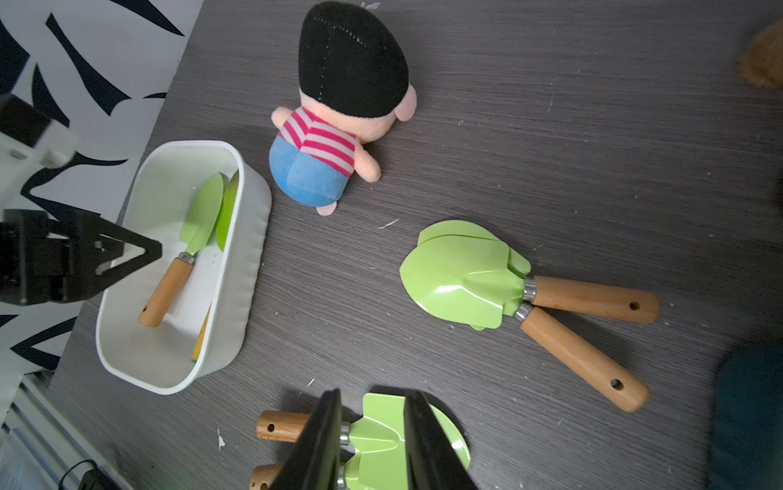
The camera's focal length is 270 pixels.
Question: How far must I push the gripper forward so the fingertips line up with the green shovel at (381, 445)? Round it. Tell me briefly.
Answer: Approx. 3 inches.

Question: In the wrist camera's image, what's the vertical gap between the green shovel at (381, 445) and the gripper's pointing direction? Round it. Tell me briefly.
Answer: Just 7 inches down.

